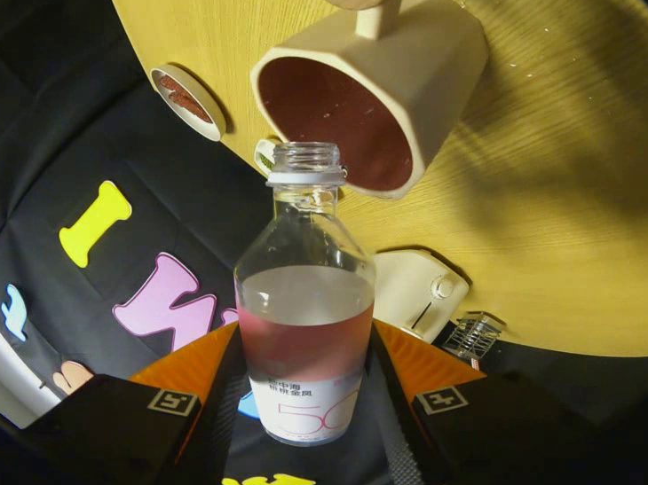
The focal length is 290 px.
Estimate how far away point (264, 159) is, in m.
0.492
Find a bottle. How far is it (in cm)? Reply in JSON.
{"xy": [304, 268], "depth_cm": 10.3}
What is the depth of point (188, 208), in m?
0.703
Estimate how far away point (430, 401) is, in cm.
6.4
